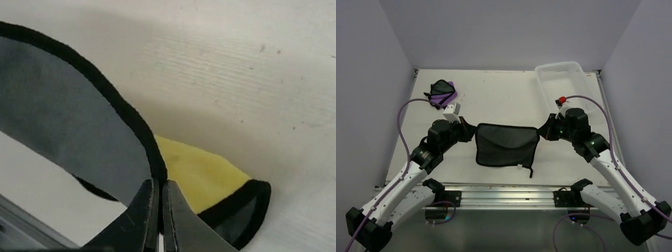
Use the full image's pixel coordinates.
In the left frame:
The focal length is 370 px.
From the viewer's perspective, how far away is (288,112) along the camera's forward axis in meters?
0.315

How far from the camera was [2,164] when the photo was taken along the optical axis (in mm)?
500

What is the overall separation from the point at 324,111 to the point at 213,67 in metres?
0.108

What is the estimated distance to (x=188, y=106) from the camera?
0.363m

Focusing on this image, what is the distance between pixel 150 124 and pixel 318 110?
0.164 metres

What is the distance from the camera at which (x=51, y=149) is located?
0.846ft

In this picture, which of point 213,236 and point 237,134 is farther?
point 237,134

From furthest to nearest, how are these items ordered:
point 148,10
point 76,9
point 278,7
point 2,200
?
1. point 2,200
2. point 76,9
3. point 148,10
4. point 278,7

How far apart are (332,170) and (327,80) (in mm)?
74

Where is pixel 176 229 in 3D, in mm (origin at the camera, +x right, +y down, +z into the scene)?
(2, 26, 91)

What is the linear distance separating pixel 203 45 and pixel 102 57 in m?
0.125

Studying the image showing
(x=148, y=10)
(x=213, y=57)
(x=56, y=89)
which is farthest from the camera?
(x=148, y=10)

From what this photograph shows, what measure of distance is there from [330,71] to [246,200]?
12.6cm

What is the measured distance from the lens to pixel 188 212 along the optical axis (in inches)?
4.14

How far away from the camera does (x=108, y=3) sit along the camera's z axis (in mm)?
422

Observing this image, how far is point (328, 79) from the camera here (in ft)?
0.990

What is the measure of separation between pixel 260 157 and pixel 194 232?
9.72 inches

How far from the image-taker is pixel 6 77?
0.839 feet

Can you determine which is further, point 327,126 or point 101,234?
point 327,126

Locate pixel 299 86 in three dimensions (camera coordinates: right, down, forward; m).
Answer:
(0.111, -0.034, 0.313)

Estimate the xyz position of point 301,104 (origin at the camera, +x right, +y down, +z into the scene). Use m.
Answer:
(0.112, -0.018, 0.311)

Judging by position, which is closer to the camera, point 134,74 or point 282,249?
point 282,249

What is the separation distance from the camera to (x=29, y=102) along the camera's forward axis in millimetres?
254
